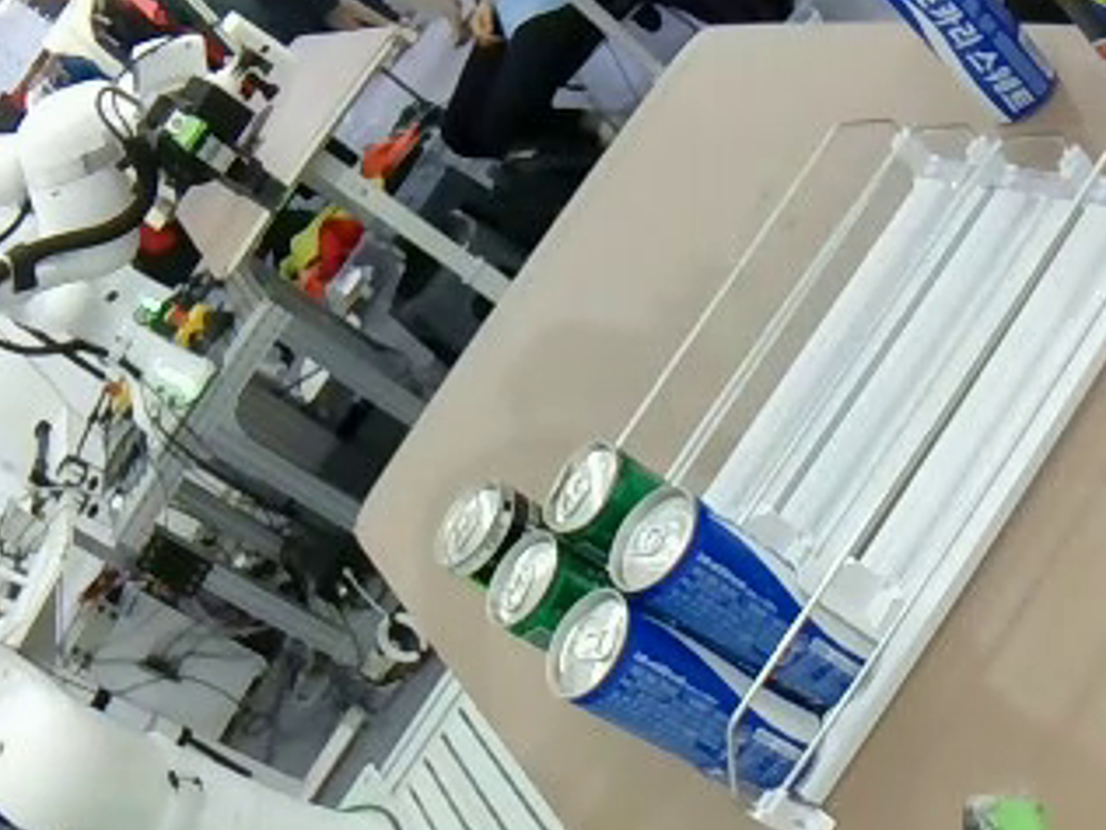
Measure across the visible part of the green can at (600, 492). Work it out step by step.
Actual size ≈ 4.8 cm
Edges: (567, 538), (627, 457)
Size in the image = √((627 - 567)² + (538 - 457)²) = 101 px
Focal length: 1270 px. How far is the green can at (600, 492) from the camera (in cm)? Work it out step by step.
Depth = focal length × actual size / size in the image = 1270 × 4.8 / 101 = 60.4 cm
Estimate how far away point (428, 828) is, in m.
1.093
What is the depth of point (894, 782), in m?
0.574
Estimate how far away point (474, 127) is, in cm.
298.1
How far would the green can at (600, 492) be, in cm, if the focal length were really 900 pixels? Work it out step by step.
Depth = focal length × actual size / size in the image = 900 × 4.8 / 101 = 42.8 cm
